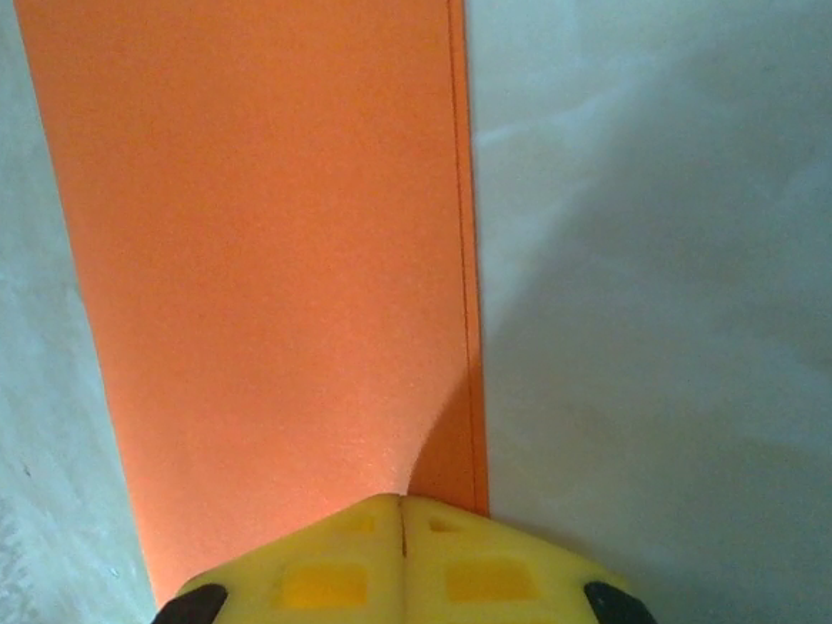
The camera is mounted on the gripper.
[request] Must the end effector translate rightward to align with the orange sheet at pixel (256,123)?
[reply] nope
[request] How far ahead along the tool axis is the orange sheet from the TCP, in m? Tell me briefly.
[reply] 0.016 metres ahead.
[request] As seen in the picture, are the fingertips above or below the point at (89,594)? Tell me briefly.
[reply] The fingertips appear above the point at (89,594) in the picture.
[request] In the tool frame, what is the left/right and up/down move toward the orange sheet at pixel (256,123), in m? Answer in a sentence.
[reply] You'd move 0.021 metres left and 0.062 metres up.
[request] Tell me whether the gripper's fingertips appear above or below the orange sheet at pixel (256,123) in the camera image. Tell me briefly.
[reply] The gripper's fingertips appear below the orange sheet at pixel (256,123) in the camera image.
